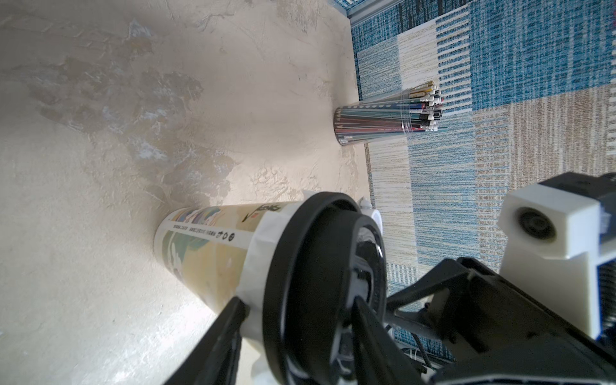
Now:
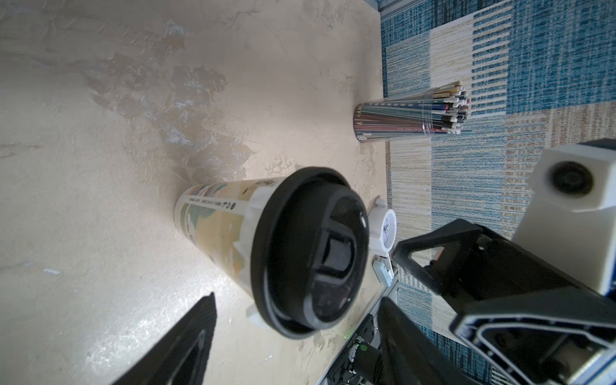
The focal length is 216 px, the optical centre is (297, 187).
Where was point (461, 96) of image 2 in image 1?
[436, 95]
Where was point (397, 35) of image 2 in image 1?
[366, 41]
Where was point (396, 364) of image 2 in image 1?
on the gripper
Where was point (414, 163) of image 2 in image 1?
[393, 162]
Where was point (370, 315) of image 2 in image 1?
hidden
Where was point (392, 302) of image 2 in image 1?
on the gripper
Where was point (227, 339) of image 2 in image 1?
hidden
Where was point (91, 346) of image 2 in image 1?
out of view
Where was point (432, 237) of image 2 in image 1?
moved
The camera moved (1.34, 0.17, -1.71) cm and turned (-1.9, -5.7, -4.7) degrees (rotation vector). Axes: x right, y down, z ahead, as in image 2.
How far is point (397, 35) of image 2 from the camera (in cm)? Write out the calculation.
In image 1: (366, 41)
Lens distortion: small, but non-square pixels can throw off triangulation
Depth by eye ≈ 58.6 cm
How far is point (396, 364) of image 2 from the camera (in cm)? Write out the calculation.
In image 1: it moves with the camera, so can't triangulate
Depth by eye ≈ 8.0 cm
